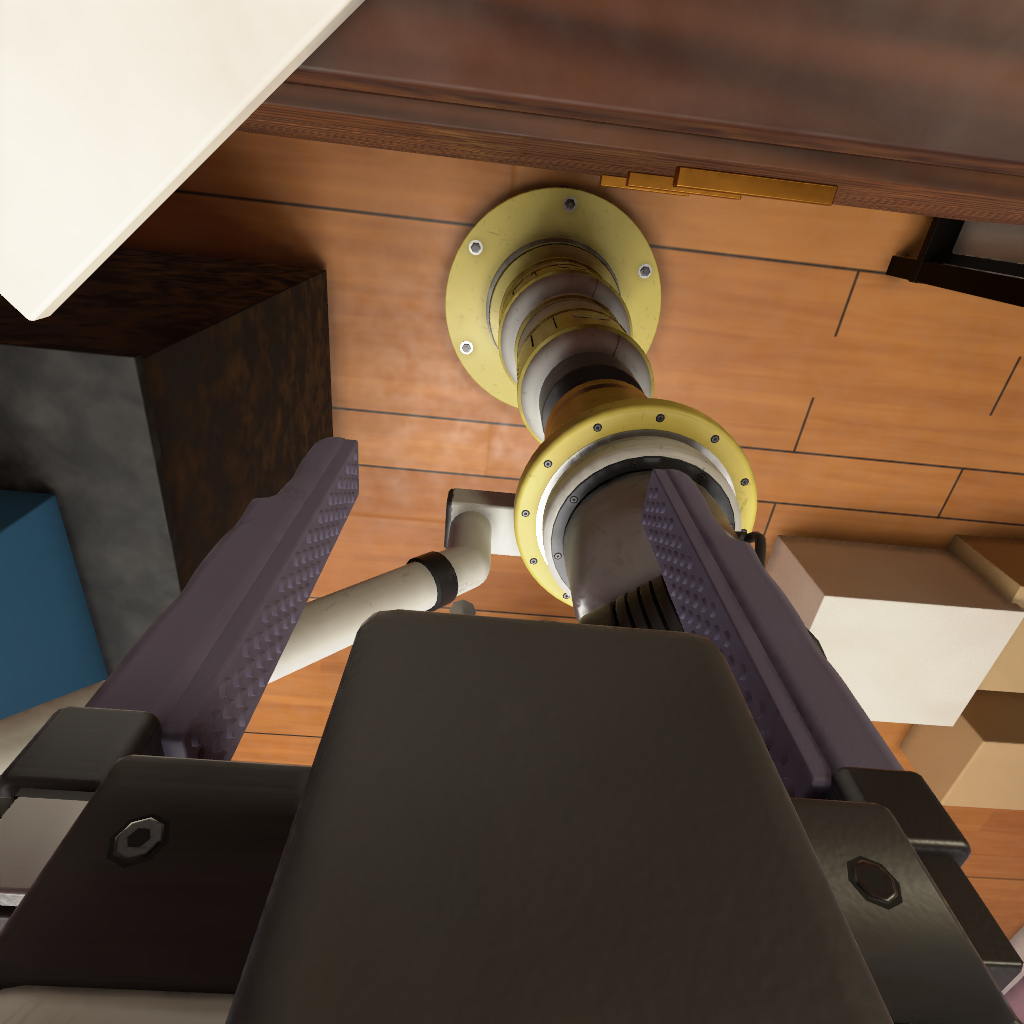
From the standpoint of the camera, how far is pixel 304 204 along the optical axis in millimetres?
1110

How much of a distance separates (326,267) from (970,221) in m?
1.160

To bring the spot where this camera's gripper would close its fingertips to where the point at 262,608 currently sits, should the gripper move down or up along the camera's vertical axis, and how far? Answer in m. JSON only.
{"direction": "down", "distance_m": 0.025}

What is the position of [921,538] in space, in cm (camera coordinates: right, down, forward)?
(101.2, 6.5, 147.7)

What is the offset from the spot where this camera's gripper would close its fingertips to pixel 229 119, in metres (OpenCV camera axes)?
(-0.093, -0.123, 0.032)

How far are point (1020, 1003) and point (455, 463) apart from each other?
3136 millimetres

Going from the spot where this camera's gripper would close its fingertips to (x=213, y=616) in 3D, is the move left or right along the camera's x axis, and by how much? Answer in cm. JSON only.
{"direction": "left", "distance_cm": 4.4}

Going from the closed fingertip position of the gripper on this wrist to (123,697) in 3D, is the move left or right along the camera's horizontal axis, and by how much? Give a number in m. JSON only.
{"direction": "left", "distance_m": 0.049}

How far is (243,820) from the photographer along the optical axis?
0.181 ft

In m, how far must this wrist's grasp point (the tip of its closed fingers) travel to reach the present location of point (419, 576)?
0.214

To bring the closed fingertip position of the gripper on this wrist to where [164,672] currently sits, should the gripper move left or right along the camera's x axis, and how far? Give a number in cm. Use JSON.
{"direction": "left", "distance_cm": 4.6}

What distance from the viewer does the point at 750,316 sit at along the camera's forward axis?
3.989ft

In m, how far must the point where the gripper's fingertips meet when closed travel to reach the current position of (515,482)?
1.223

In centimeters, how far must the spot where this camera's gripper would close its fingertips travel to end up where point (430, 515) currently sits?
127.6

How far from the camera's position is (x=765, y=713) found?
0.093 m

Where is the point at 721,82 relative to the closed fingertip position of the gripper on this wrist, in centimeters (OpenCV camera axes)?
(7.5, -14.0, 3.8)

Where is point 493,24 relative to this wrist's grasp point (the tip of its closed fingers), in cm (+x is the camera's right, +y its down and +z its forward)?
(-0.4, -15.3, 3.0)

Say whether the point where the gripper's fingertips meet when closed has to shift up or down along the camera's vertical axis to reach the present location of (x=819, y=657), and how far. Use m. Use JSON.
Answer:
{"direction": "down", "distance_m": 0.033}

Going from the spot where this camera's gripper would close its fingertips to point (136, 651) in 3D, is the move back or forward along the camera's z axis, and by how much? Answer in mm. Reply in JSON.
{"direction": "back", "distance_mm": 83}

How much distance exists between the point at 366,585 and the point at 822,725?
294 mm
